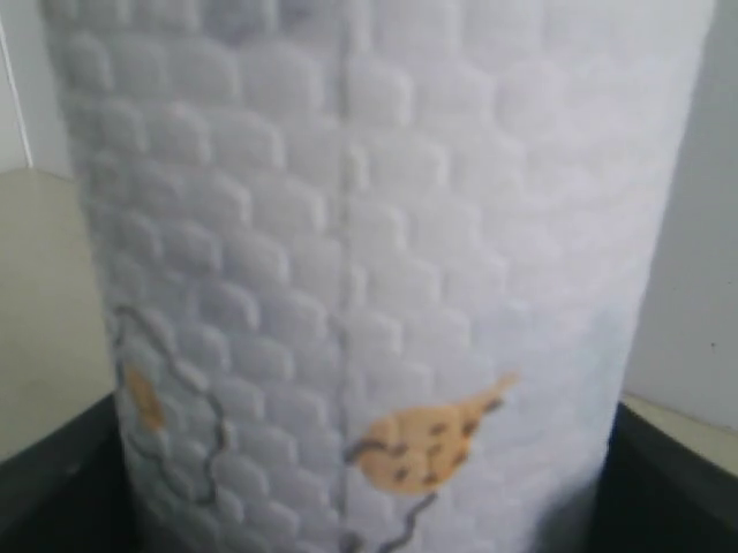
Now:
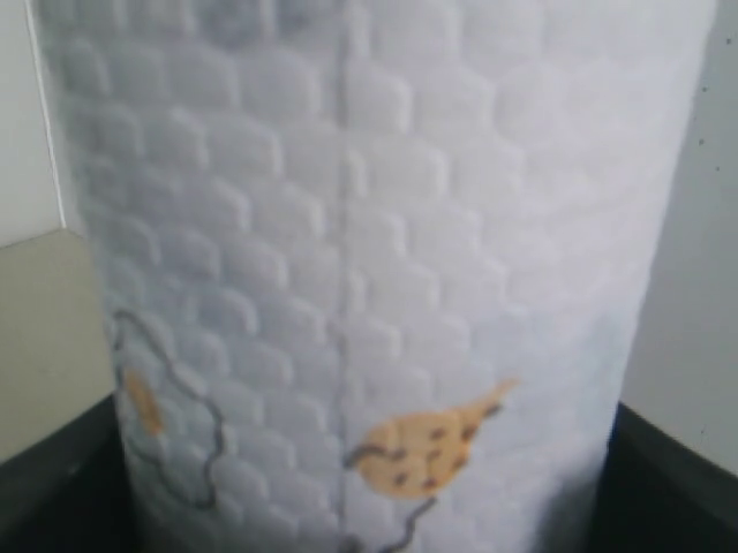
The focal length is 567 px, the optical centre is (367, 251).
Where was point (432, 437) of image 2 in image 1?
moved
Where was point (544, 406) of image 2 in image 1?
moved
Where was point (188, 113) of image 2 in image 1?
moved
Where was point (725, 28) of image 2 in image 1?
out of view
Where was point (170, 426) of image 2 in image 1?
moved
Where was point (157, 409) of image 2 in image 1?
moved
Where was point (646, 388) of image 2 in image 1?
[719, 181]
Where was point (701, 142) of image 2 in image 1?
out of view
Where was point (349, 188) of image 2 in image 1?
moved
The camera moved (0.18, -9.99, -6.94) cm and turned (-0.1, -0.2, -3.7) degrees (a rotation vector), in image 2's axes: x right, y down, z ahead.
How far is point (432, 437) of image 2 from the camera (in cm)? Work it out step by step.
Match in image 1: it moved, so can't triangulate
Depth ≈ 6.1 cm
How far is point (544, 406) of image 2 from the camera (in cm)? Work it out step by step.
Match in image 1: it moved, so can't triangulate
Depth ≈ 6.4 cm
